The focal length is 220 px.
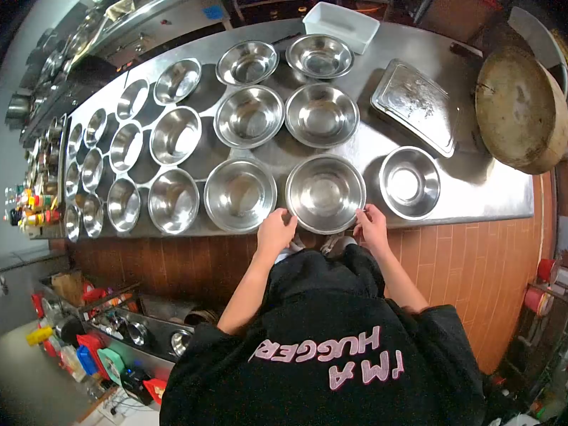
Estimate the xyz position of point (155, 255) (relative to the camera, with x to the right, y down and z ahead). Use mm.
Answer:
(-1050, 337, 1531)

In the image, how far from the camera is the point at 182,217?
584 millimetres

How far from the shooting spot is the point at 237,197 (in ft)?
1.986

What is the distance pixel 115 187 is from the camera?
0.620 m

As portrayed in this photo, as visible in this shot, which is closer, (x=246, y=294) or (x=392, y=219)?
(x=246, y=294)

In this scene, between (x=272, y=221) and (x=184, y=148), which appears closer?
(x=272, y=221)

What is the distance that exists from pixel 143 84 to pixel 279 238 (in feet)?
2.465

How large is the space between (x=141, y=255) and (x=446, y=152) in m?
2.007

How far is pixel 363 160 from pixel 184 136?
551mm

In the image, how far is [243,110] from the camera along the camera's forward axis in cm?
58.4

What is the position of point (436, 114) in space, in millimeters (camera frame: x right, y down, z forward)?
(444, -296, 473)

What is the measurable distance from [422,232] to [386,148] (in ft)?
3.358

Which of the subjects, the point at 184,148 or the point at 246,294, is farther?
the point at 184,148

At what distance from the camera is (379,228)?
462 millimetres

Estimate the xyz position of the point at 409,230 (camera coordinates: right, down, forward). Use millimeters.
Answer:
(836, 107, 1278)

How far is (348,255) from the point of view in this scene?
0.577 meters

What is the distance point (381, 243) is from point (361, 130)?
0.330 metres

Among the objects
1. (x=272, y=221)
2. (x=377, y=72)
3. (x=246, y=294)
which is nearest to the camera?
(x=246, y=294)

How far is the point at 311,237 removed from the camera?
1.434 m

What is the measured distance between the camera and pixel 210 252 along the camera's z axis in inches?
58.31

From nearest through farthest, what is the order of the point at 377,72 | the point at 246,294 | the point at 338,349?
the point at 338,349 → the point at 246,294 → the point at 377,72

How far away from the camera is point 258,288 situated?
1.431 ft

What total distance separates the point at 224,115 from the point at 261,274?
454 millimetres
